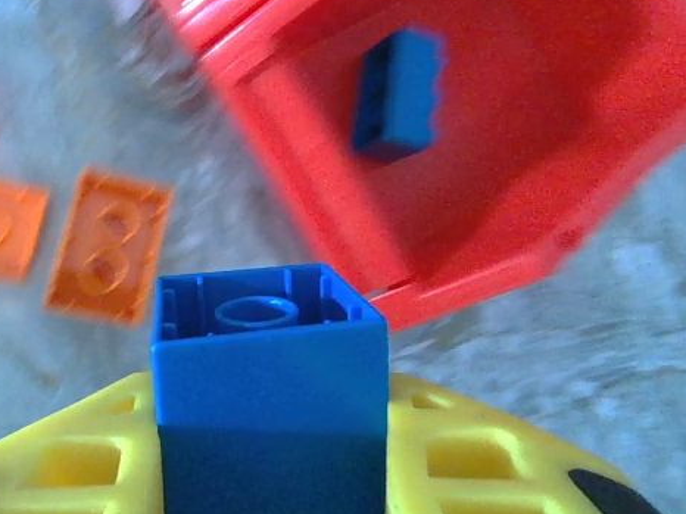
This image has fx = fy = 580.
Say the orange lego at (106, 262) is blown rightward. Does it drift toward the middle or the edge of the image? The middle.
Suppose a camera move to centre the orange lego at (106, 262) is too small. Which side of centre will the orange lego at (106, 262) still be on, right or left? Left.
